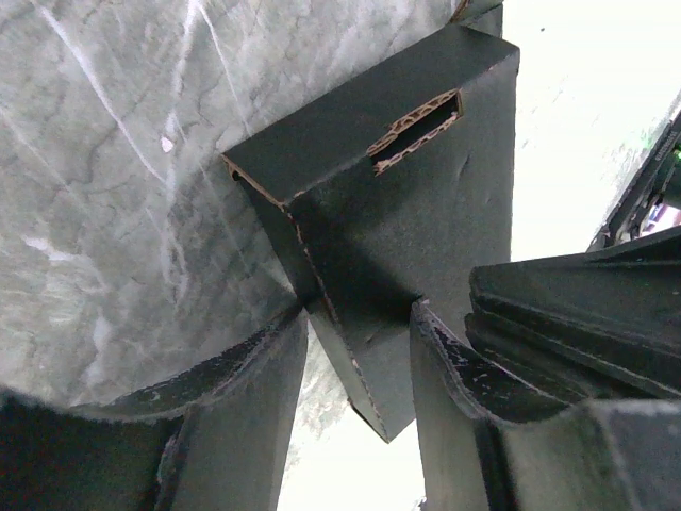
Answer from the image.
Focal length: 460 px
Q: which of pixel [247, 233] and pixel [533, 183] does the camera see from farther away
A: pixel [533, 183]
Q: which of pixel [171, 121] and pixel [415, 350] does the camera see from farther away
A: pixel [415, 350]
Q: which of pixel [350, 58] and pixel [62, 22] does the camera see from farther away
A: pixel [350, 58]
